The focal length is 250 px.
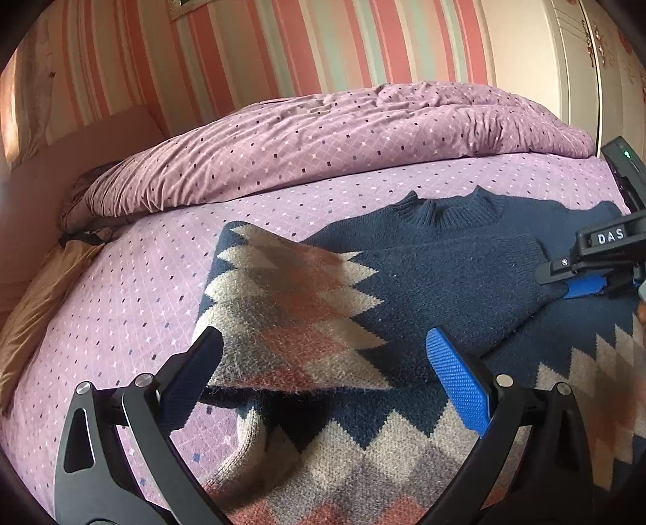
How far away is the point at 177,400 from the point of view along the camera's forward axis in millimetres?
64

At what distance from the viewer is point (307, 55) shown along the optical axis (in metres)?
1.036

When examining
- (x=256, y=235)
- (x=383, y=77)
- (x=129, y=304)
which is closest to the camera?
(x=256, y=235)

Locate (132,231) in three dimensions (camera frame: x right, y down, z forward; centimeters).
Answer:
(-56.1, -8.1, 57.2)

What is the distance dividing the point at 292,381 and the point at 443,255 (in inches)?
7.15

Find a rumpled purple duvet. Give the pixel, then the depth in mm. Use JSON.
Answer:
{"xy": [323, 137], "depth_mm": 480}

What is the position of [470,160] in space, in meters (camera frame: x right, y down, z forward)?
(0.339, -0.226, 0.469)

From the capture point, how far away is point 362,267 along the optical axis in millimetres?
245

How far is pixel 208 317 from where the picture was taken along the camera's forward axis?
0.149m

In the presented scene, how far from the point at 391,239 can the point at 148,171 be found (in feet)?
2.148

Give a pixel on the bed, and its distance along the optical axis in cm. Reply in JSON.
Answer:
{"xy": [154, 291], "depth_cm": 33.4}

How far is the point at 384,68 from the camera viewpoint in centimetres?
106.0

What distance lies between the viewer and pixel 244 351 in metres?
0.134

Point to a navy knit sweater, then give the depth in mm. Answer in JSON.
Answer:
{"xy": [452, 279], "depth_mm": 200}

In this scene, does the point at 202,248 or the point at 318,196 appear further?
the point at 318,196

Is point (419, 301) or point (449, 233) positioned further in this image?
point (449, 233)

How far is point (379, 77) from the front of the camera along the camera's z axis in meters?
1.098

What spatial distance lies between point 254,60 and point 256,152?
3.564ft

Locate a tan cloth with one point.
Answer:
(36,315)

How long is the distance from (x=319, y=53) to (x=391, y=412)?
1.523 metres

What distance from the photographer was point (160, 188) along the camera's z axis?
1.738ft
